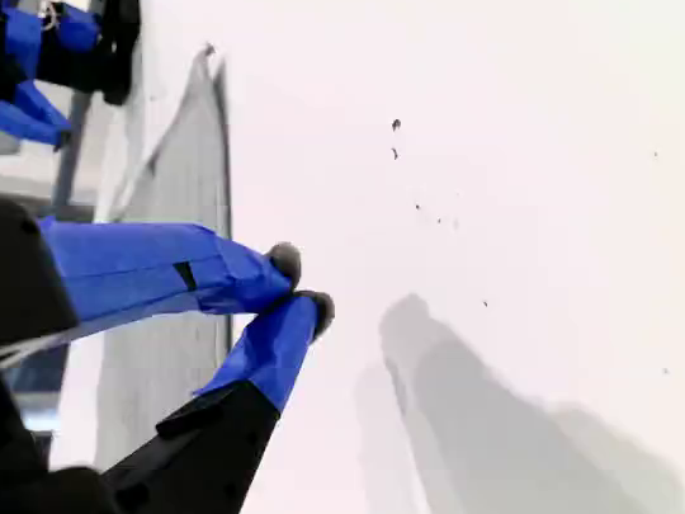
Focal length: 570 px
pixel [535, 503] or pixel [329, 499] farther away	pixel [329, 499]
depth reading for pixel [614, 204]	10.5 centimeters
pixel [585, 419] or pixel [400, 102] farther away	pixel [400, 102]
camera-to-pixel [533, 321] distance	11.7 centimeters
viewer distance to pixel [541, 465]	11.0 centimeters
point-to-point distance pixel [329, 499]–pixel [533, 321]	8.4 centimeters
